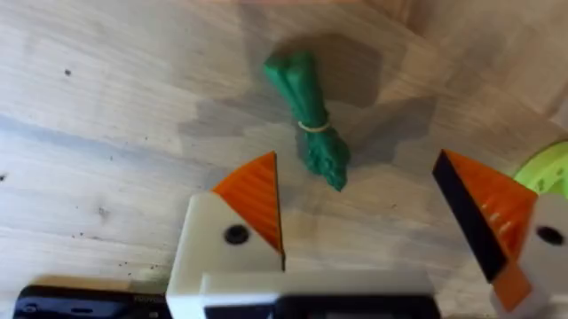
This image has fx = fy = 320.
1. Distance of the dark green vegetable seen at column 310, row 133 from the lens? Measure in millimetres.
roughly 209 mm
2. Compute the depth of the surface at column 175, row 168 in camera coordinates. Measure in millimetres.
roughly 221 mm
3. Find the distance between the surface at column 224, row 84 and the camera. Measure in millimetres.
roughly 201 mm
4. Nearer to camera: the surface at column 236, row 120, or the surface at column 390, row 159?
the surface at column 236, row 120
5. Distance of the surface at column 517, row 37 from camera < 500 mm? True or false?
true
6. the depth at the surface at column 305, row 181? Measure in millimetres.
roughly 251 mm
